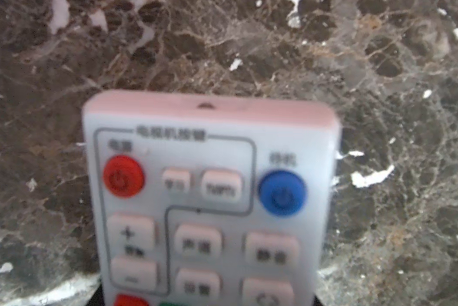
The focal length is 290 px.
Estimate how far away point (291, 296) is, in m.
0.062
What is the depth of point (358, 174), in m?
0.131
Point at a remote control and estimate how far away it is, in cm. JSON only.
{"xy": [210, 173], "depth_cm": 5.5}
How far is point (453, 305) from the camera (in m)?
0.146
